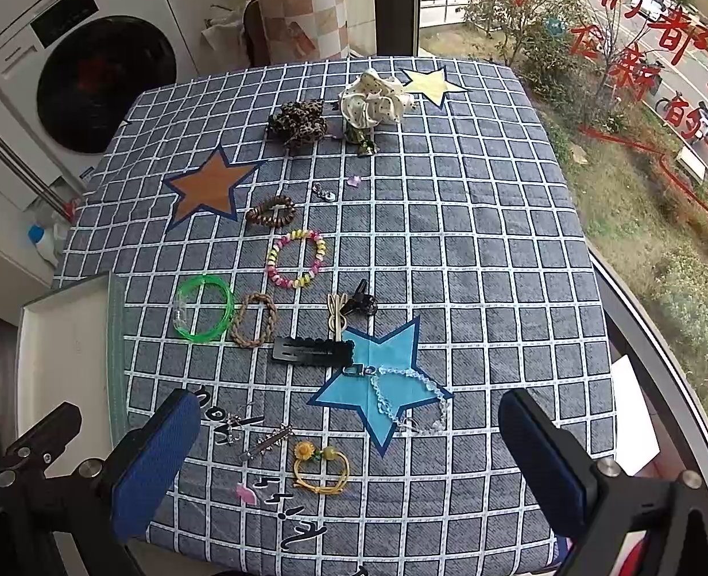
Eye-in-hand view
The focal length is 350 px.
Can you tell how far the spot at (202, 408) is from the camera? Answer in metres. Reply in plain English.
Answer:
Seen from the camera, the spot at (202, 408) lies at a depth of 0.331m.
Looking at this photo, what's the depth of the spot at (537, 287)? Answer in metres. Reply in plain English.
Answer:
From where the picture was taken, the spot at (537, 287) is about 0.361m away.
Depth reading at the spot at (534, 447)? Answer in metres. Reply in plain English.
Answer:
The depth of the spot at (534, 447) is 0.082m.
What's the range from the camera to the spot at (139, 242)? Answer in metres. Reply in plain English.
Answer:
The picture puts the spot at (139, 242) at a depth of 0.422m.
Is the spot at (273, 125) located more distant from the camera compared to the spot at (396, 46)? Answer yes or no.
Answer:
no
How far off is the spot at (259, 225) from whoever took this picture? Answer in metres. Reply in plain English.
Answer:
The camera is separated from the spot at (259, 225) by 0.416m.
